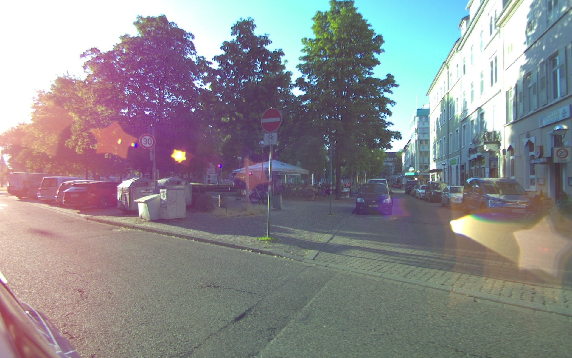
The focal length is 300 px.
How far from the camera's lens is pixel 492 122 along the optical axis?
24.5 m

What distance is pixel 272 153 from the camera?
88.5ft

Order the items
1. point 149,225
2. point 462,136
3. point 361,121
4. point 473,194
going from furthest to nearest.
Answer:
point 462,136 → point 361,121 → point 473,194 → point 149,225

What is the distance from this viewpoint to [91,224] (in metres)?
10.8

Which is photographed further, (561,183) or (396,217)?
(561,183)

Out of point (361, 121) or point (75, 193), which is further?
point (361, 121)

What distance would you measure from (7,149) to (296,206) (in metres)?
90.0

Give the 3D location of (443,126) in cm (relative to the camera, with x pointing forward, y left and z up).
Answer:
(4188, -2281, 697)

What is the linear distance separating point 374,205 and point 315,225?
468 cm

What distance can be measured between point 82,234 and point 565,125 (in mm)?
21069

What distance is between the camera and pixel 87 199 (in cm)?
1556

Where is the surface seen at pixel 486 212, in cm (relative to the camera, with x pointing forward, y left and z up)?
(1231, -847, -138)

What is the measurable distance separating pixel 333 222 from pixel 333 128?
397 inches

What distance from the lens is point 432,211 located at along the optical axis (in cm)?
1585

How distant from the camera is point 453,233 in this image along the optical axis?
852 centimetres

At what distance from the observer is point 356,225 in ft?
34.2

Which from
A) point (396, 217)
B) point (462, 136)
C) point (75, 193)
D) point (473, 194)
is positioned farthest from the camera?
point (462, 136)

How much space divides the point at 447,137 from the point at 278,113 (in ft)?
129

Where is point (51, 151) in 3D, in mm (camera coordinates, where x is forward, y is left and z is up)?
(26682, 20639, 2342)

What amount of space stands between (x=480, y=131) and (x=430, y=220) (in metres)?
20.8

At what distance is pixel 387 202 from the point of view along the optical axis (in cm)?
1362

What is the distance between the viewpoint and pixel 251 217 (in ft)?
37.0
